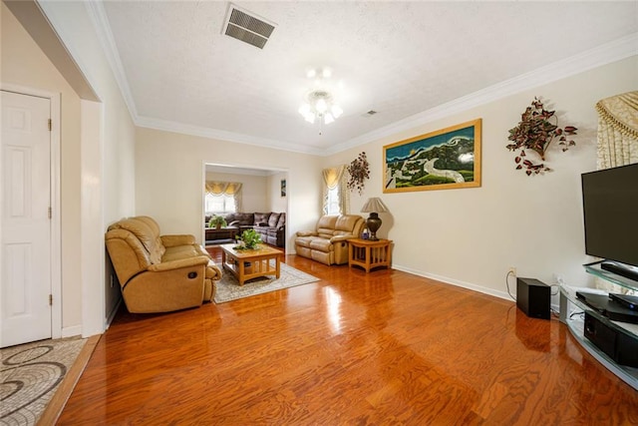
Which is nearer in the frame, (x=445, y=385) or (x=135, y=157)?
(x=445, y=385)

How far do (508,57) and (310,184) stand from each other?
434cm

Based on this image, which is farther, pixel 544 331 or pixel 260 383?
pixel 544 331

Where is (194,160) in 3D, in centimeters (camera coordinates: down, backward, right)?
(-105, -455, -246)

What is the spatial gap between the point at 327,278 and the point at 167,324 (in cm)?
224

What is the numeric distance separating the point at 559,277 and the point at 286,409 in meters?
3.02

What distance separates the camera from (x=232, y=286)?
3322 millimetres

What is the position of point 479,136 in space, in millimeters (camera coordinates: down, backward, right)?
(-1063, -3174, 2230)

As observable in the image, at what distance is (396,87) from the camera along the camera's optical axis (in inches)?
118

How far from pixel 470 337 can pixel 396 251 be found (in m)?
2.38

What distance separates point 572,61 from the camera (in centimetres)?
240

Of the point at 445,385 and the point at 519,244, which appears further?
the point at 519,244

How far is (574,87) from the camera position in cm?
246

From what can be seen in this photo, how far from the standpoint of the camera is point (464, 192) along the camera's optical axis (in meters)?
3.36

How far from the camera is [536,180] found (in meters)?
2.70

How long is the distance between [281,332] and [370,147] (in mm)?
4022

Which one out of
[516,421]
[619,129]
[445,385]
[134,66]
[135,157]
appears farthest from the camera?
[135,157]

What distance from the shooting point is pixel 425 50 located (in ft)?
7.48

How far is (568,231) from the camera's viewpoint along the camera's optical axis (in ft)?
8.13

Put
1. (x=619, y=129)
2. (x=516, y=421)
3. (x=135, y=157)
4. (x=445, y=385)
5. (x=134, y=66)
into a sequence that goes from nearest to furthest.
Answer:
(x=516, y=421), (x=445, y=385), (x=619, y=129), (x=134, y=66), (x=135, y=157)

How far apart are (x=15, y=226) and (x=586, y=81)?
5.44 m

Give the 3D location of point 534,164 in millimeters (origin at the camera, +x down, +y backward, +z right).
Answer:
(-578, -2713, 2555)

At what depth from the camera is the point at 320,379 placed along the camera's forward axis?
1.55 metres
